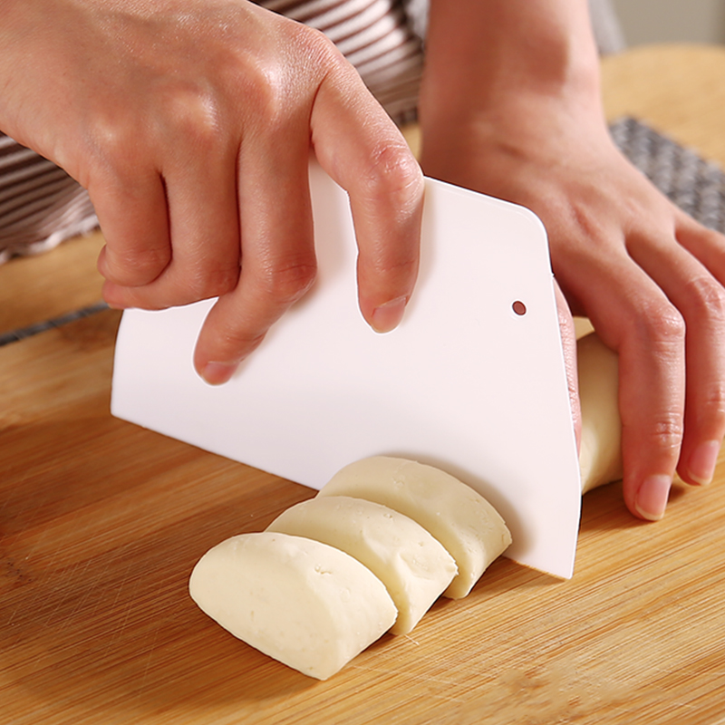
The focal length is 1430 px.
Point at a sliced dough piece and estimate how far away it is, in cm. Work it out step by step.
Pixel: (293, 599)
Endpoints: (195, 568), (389, 628)
Span in the image = sqrt((389 - 195)^2 + (628 - 568)^2) = 203 px
Real span ≈ 4.9 cm
Depth = focal length * real span / span in the image = 1430 * 4.9 / 203 = 34.5 cm
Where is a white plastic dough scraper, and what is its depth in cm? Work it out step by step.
Pixel: (398, 378)
Endpoints: (115, 356), (565, 381)
Span in the image = sqrt((565 - 115)^2 + (381 - 356)^2) = 451 px
Real span ≈ 11.8 cm
Depth = focal length * real span / span in the image = 1430 * 11.8 / 451 = 37.4 cm
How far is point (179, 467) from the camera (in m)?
0.418
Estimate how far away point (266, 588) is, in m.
0.344
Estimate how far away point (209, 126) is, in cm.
35.0
